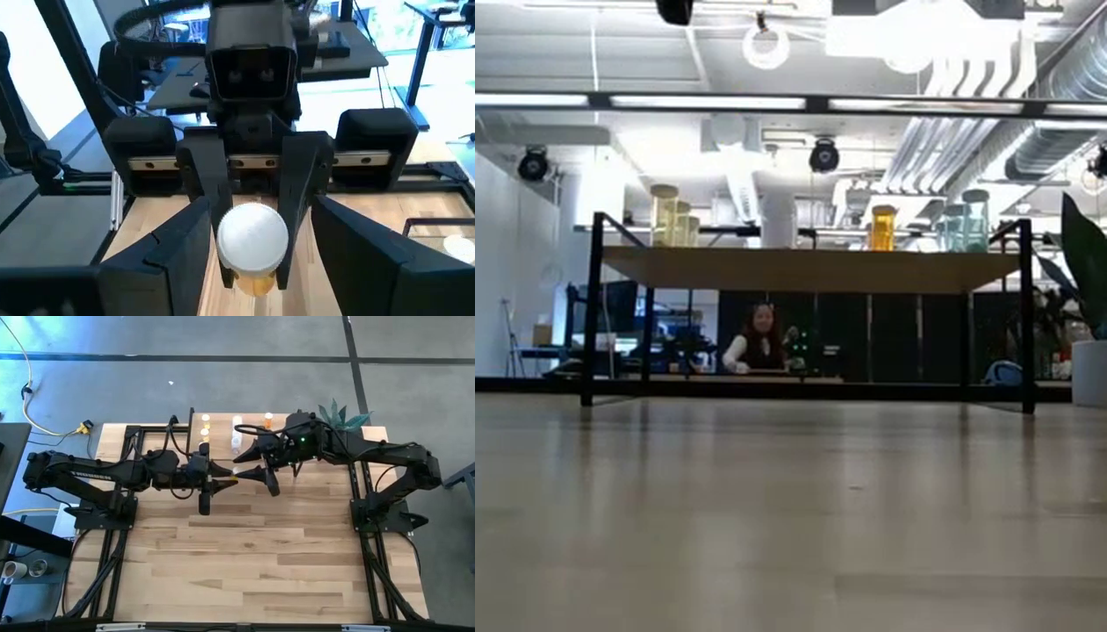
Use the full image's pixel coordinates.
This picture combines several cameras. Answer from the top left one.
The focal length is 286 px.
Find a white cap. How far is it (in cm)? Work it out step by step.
Position in the image: (252, 237)
Edges: (248, 274), (256, 203)
Size in the image = sqrt((256 - 248)**2 + (274 - 203)**2) = 71 px
Physical size ~ 2.7 cm
Distance = focal length * physical size / size in the image = 286 * 2.7 / 71 = 10.9 cm
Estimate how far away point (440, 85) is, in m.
2.670
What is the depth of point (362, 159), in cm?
18.2
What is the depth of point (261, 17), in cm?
15.3
